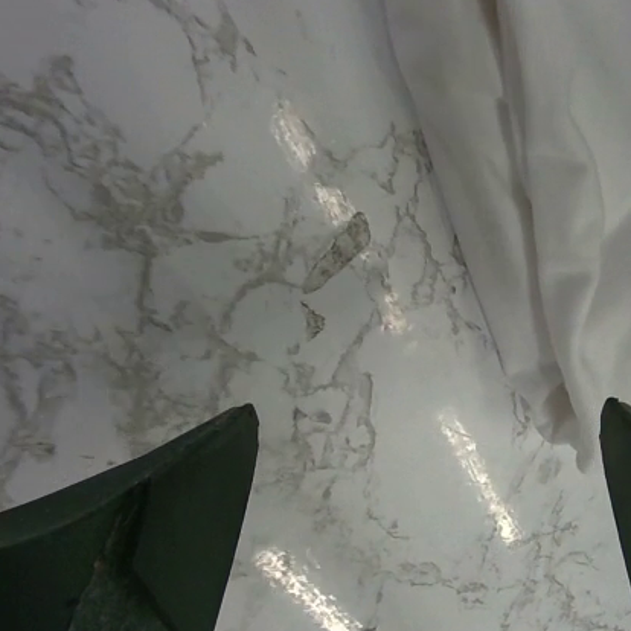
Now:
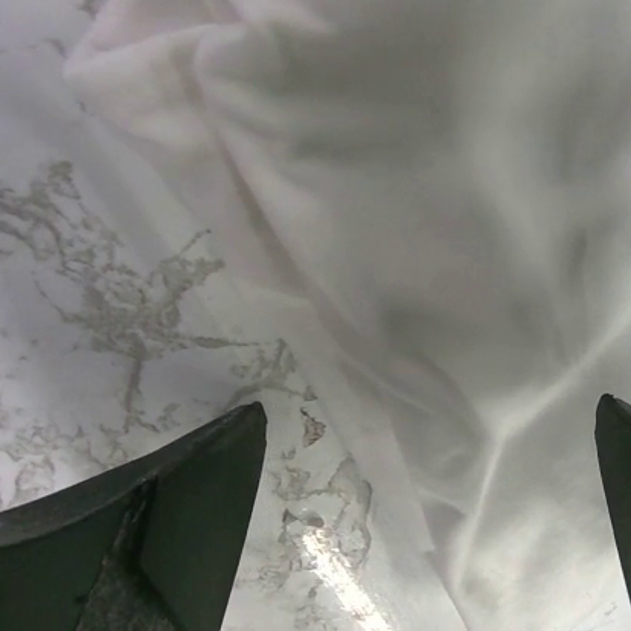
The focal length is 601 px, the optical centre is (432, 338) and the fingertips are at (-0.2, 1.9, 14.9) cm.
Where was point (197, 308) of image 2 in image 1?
[200, 202]
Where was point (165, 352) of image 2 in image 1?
[172, 249]
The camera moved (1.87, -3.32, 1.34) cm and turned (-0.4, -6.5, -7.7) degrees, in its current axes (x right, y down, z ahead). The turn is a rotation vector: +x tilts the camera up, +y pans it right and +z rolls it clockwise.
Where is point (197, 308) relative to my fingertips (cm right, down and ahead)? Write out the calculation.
Match in image 1: (200, 202)
Lens distortion: small
With the camera's turn undone = (200, 202) rotated by (0.4, 6.5, 7.7) degrees = (294, 178)
Disparity in y = 178 - 308 = -130 px
Pixels from centre = 178 - 338 = -160 px
Depth = (focal length · move down - pixels from centre · move ahead) / disparity = (601 · (-3.32) - (-160) · 1.34) / (-130) = (-1995.32 - (-214.4)) / (-130) = -1780.92 / (-130) = 13.7 cm
Right of the camera = (x - centre x) · depth / focal length = (197 - 432) · 13.7 / 601 = -5.4 cm
Down from the camera = (y - centre y) · depth / focal length = (308 - 338) · 13.7 / 601 = -0.7 cm
From the fingertips = (right, down, depth) - fingertips = (-5.4, -0.7, 13.7) - (-0.2, 1.9, 14.9) = (-5.2, -2.6, -1.2) cm
Is that point where the fingertips would close? no
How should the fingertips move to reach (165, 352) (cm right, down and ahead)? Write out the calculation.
Match in image 1: (172, 249)
Lens distortion: small
With the camera's turn undone = (172, 249) rotated by (0.4, 6.5, 7.7) degrees = (263, 220)
Disparity in y = 220 - 352 = -132 px
Pixels from centre = 220 - 338 = -118 px
Depth = (focal length · move down - pixels from centre · move ahead) / disparity = (601 · (-3.32) - (-118) · 1.34) / (-132) = (-1995.32 - (-158.12)) / (-132) = -1837.2 / (-132) = 13.9 cm
Right of the camera = (x - centre x) · depth / focal length = (165 - 432) · 13.9 / 601 = -6.2 cm
Down from the camera = (y - centre y) · depth / focal length = (352 - 338) · 13.9 / 601 = 0.3 cm
From the fingertips = (right, down, depth) - fingertips = (-6.2, 0.3, 13.9) - (-0.2, 1.9, 14.9) = (-6.0, -1.6, -1.0) cm
Is that point where the fingertips would close? no
